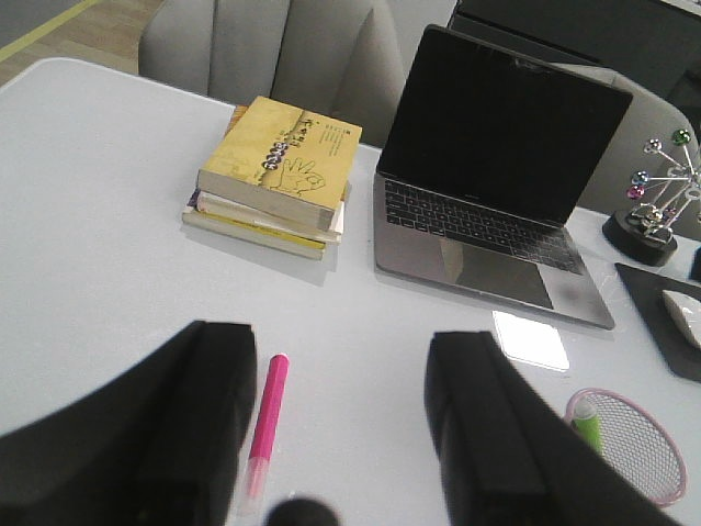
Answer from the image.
> Is the spot at pixel (400, 376) farther from the camera than the spot at pixel (145, 45), or is it the other way around?
spot at pixel (145, 45)
> Hey, which is nearer the camera, the spot at pixel (676, 316) or the spot at pixel (3, 286)?
spot at pixel (3, 286)
> In this image, is the spot at pixel (228, 138) over 1 m away from the camera? Return a boolean.
False
